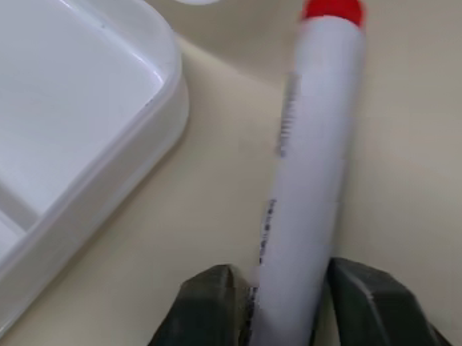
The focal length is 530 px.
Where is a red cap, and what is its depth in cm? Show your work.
Pixel: (332, 3)
Endpoints: (305, 2), (362, 9)
Size in the image = √((362 − 305)² + (9 − 2)²) = 57 px
Actual size ≈ 1.2 cm
Depth = focal length × actual size / size in the image = 530 × 1.2 / 57 = 11.2 cm
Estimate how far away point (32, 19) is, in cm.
11.8
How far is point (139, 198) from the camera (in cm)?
10.7
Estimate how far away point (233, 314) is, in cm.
7.9
